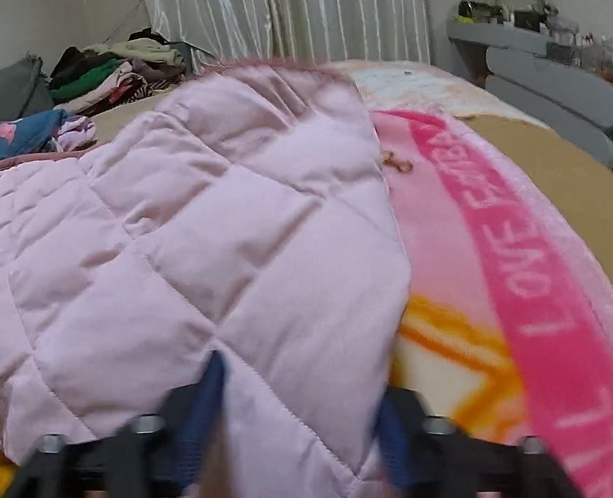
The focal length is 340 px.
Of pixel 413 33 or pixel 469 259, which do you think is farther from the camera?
pixel 413 33

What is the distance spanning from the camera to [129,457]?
0.185ft

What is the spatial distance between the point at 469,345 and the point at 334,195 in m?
0.120

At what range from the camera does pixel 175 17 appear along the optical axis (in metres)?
2.015

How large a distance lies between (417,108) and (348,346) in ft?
2.017

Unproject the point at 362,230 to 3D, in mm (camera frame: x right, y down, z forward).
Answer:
(23, -8, 139)

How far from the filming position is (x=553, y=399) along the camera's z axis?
0.137 metres

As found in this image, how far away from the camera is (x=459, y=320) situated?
0.195m

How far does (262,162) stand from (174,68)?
7.951 ft

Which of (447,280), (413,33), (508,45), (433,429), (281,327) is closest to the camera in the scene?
(433,429)

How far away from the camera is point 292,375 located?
0.105m

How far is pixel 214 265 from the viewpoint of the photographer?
12.9 centimetres

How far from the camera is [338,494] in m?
0.082

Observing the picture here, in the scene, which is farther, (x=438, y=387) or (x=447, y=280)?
(x=447, y=280)

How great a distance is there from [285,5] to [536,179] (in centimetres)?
238.5

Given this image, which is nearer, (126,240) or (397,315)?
(397,315)

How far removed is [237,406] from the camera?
0.099 meters

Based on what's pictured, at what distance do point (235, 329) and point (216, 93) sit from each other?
0.152 meters

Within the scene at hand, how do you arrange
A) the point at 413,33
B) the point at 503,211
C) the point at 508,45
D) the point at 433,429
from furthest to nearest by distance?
1. the point at 413,33
2. the point at 508,45
3. the point at 503,211
4. the point at 433,429

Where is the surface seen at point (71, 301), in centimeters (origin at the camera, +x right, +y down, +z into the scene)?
(-10.8, 2.2, 12.6)

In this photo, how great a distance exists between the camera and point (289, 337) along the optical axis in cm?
11.2

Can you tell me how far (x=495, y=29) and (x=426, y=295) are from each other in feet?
6.911

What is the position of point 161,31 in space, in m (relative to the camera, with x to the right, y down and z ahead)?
(-1.102, -1.736, 2.040)
